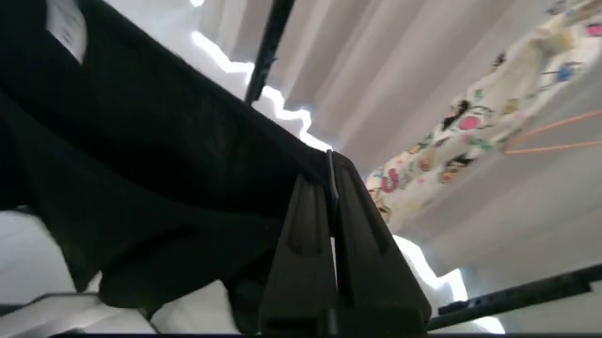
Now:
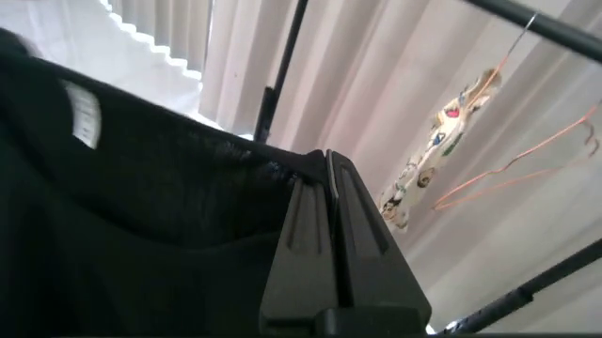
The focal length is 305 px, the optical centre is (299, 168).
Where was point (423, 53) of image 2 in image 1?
out of view
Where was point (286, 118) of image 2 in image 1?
[292, 46]
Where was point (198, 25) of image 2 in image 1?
out of view
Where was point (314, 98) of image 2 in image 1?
[329, 21]
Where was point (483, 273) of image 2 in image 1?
[496, 236]
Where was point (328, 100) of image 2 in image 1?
[345, 26]
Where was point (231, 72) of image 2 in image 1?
out of view
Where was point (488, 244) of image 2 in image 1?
[510, 207]
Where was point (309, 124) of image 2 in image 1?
[320, 54]
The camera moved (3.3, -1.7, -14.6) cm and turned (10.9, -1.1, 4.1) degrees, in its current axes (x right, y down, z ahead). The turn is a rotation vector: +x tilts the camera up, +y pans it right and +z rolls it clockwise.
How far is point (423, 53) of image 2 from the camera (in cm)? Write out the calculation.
Same point in image 1: out of view, so can't triangulate
Depth ≈ 96.9 cm
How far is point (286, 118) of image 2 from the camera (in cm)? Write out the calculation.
Same point in image 1: (292, 46)
Lens distortion: small
Without the rotation = (292, 46) rotated by (-10.9, 1.1, -4.1) degrees = (292, 110)
Disparity in y = 110 - 118 = -8 px, too small to triangulate
Depth ≈ 147.7 cm
